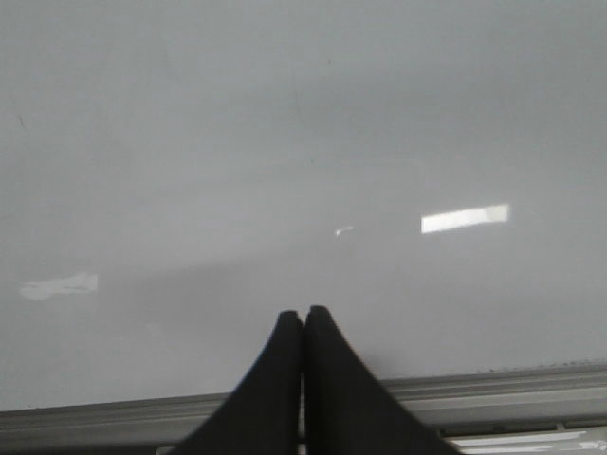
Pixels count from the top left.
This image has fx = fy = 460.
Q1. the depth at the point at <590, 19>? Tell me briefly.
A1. Estimated at 0.169 metres.

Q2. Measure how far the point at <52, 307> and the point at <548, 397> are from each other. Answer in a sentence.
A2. It comes to 0.210 metres.

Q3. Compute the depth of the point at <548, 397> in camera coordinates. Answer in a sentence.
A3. It's 0.175 metres away.

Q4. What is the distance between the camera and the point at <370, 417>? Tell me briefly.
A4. Somewhere near 0.070 metres.

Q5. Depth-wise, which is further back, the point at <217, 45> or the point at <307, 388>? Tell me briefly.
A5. Looks like the point at <217, 45>.

